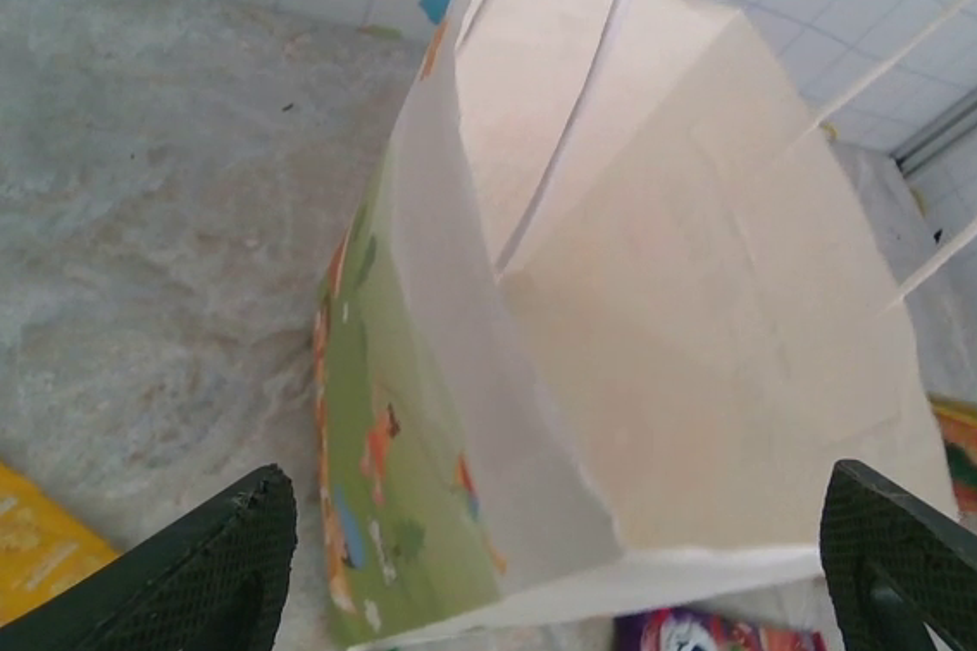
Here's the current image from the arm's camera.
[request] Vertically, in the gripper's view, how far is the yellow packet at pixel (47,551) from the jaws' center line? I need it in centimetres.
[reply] down: 16.0
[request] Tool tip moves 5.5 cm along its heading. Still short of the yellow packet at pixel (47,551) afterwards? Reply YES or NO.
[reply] YES
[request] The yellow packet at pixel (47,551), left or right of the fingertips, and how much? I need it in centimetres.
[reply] left: 21.1
